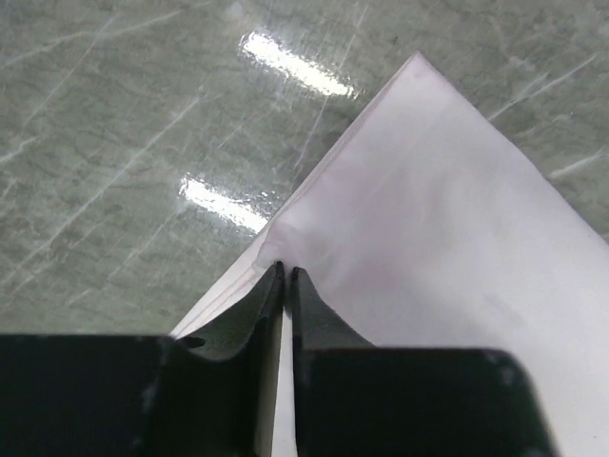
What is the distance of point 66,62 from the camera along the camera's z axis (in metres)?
0.187

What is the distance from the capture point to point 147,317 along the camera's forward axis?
22.6cm

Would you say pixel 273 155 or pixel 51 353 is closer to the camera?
pixel 51 353

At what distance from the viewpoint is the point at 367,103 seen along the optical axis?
0.185 meters

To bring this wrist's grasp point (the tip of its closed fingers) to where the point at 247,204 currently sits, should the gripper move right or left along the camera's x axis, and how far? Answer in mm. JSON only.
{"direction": "left", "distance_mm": 24}

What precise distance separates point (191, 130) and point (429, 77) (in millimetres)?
122

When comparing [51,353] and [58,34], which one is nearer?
[51,353]

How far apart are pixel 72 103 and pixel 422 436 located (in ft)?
0.738

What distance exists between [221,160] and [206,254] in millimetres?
54

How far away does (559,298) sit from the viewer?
20.7cm

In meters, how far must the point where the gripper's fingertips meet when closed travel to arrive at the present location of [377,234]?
0.070

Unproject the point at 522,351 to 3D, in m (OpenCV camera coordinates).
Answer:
(0.129, 0.071, 0.216)

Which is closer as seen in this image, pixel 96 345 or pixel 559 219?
pixel 96 345

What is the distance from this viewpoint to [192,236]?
0.688ft

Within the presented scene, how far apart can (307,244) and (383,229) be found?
0.041m

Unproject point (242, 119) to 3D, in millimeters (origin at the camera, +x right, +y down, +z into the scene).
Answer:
(-31, -57, 190)

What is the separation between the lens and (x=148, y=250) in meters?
0.214

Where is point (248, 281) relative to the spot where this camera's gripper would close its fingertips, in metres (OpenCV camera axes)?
(-0.025, 0.011, 0.065)

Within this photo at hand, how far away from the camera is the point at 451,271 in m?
0.203

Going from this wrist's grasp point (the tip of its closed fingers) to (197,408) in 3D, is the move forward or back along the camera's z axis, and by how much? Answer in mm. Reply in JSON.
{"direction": "back", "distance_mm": 96}

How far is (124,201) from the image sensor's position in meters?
0.206

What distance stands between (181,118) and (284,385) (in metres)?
0.158

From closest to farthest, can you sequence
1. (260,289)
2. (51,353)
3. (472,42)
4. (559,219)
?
(51,353)
(260,289)
(472,42)
(559,219)

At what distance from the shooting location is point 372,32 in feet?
0.578

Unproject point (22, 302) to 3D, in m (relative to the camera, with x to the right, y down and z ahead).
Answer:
(-0.174, 0.044, 0.228)

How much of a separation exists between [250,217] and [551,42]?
0.170 meters

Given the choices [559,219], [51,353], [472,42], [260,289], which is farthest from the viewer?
[559,219]
